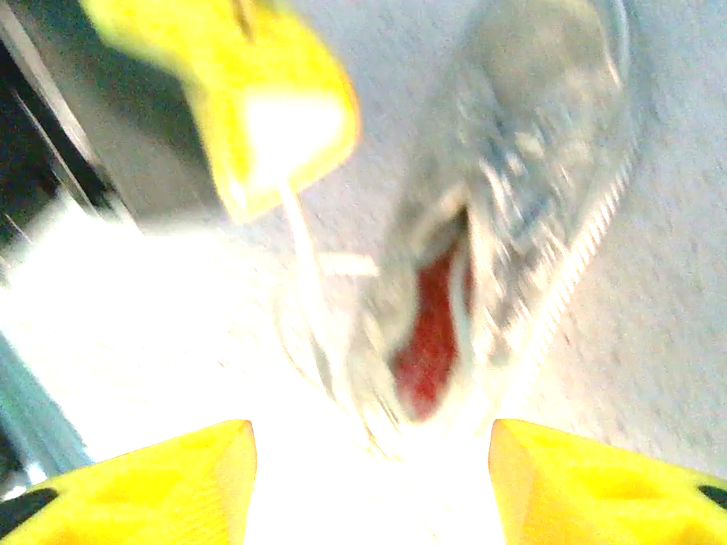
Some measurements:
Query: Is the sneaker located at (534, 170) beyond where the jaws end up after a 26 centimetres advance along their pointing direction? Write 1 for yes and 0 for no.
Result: 0
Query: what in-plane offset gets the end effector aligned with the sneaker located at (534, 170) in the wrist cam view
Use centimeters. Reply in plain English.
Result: 6.7 centimetres right and 3.1 centimetres up.
